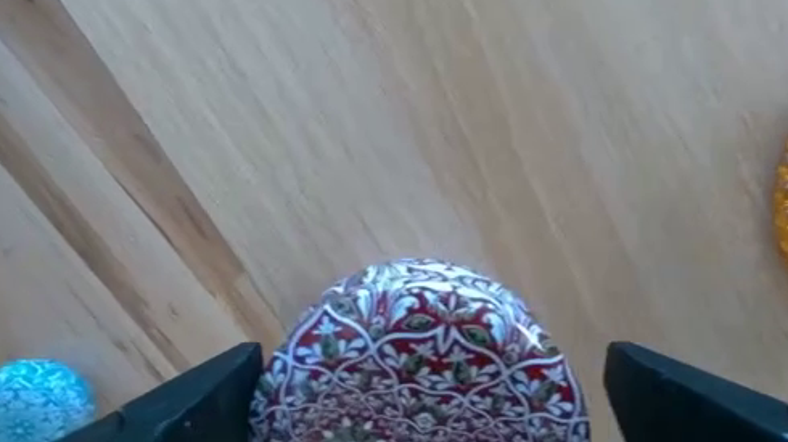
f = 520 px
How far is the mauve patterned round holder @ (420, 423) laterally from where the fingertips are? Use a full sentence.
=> To be in line with the mauve patterned round holder @ (420, 423), the fingertips should slide 0.6 centimetres to the left.
